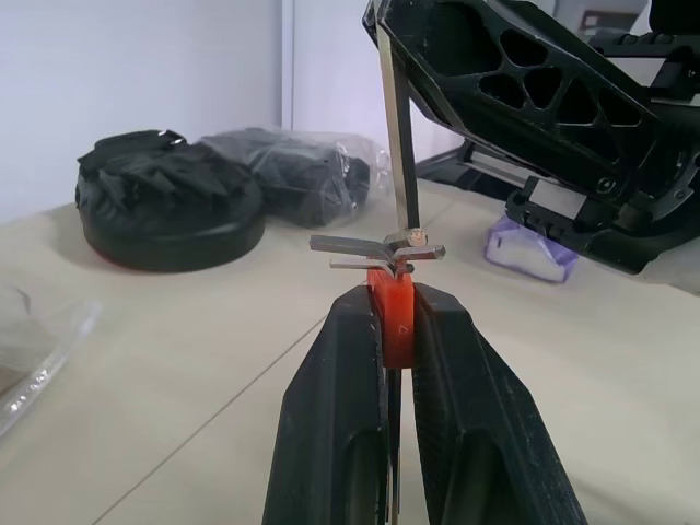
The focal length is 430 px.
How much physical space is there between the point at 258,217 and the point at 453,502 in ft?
1.473

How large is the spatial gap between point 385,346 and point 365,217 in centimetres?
50.2

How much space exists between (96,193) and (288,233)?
20.7cm

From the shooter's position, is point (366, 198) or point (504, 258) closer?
point (504, 258)

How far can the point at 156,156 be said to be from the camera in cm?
48.5

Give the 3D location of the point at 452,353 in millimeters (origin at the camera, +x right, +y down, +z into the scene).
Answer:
(17, 14, 70)

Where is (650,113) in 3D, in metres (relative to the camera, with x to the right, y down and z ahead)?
(0.064, -0.033, 0.091)

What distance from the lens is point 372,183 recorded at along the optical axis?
1.991 feet

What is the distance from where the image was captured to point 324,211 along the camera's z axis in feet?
1.727

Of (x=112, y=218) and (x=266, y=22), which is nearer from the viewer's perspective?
(x=112, y=218)

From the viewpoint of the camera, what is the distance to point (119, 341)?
339 mm

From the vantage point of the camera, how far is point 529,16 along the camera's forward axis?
0.255 ft

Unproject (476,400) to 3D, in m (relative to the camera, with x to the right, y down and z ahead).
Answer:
(0.019, 0.020, 0.063)

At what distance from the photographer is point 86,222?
0.429 m

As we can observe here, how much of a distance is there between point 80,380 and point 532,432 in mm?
330

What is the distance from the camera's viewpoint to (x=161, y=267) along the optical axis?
43.0cm

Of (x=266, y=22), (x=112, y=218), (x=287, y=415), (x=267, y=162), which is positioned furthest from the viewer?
(x=266, y=22)

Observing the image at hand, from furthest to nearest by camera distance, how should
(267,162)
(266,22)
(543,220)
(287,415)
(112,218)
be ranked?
(266,22) > (267,162) > (112,218) > (543,220) > (287,415)

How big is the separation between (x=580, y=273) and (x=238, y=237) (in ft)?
1.257

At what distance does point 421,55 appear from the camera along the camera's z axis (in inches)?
3.01

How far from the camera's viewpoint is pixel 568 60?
8.1 cm

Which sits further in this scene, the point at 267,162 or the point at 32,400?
the point at 267,162
